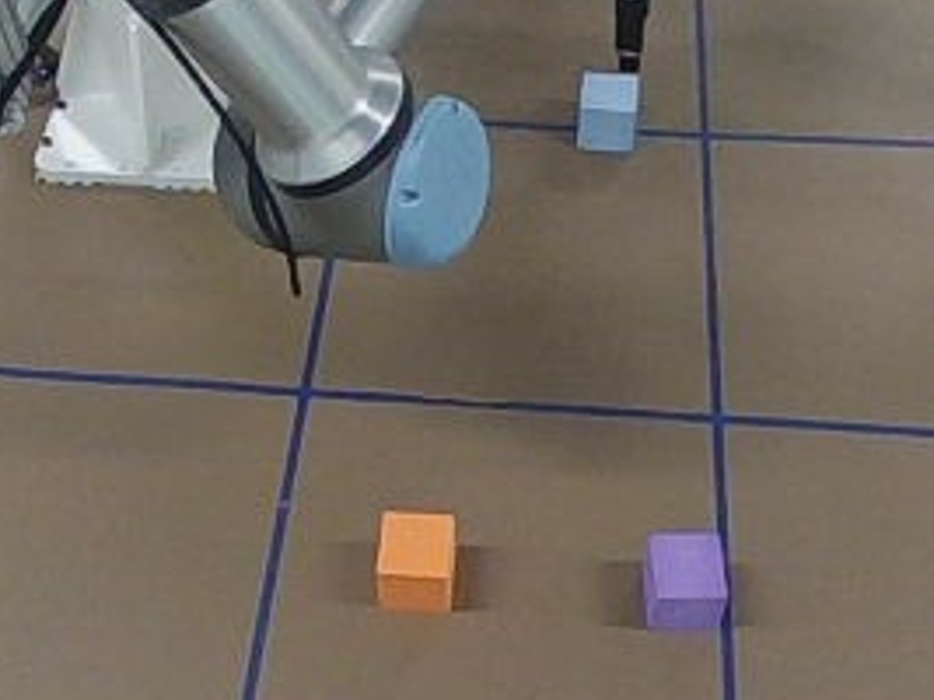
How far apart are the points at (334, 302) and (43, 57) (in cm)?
45.1
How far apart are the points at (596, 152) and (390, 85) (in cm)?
63.2
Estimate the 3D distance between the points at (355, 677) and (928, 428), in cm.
58.8
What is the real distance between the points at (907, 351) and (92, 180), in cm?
87.7
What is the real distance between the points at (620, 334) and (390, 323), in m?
0.232
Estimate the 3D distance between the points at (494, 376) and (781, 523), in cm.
30.7
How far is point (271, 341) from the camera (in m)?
1.289
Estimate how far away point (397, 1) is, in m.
1.060
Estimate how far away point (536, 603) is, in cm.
111.7
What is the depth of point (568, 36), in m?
1.558
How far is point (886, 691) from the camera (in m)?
1.069
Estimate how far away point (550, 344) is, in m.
1.281
